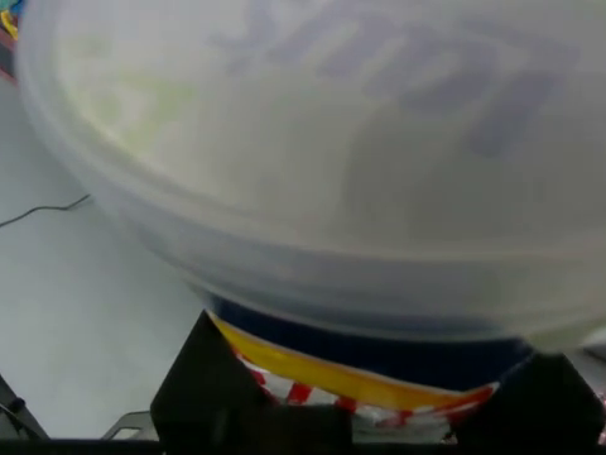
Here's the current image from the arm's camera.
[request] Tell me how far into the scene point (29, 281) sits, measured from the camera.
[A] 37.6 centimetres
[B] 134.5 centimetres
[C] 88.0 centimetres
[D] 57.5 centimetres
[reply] B
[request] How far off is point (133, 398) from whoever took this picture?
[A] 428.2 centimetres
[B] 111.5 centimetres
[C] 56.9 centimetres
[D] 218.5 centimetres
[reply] B
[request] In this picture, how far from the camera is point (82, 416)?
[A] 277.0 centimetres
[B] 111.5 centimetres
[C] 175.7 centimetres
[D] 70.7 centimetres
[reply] B
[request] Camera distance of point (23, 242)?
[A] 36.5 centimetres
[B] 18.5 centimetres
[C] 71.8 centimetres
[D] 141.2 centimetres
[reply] D
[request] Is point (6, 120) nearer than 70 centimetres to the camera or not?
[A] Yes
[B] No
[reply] B
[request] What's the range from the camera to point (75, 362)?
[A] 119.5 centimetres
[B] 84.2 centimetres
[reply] A
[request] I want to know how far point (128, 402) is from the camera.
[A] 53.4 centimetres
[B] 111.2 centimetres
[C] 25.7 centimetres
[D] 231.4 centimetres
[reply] B
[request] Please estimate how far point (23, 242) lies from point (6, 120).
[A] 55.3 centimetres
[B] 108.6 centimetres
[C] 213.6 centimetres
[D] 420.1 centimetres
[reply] A
